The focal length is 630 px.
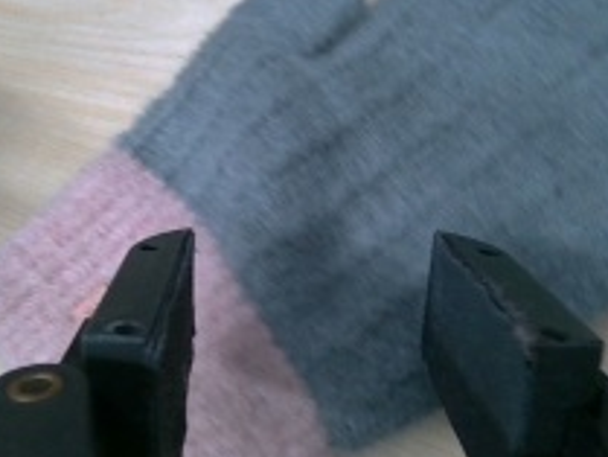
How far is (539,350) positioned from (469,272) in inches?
0.76

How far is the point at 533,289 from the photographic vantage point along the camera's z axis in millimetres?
83

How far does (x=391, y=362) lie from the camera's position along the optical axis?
0.119 m

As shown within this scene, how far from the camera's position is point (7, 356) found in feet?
0.489

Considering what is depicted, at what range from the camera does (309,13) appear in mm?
162

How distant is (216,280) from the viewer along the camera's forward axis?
0.135m

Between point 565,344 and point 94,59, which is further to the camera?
point 94,59

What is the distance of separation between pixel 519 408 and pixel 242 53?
115 millimetres

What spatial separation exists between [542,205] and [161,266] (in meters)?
0.074

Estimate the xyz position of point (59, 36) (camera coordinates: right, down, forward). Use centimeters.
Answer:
(-7.8, -6.2, 19.6)

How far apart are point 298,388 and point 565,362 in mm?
65

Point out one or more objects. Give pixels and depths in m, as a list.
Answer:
- glove [449, 158]: 0.132 m

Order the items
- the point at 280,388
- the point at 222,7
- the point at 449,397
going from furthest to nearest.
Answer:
the point at 222,7
the point at 280,388
the point at 449,397

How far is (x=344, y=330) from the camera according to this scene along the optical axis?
4.86 inches

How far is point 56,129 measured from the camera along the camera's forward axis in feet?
0.615

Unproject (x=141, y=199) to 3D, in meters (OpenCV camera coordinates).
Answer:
(-0.040, -0.007, 0.151)

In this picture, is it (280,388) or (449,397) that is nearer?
(449,397)

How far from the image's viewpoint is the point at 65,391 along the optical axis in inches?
2.54
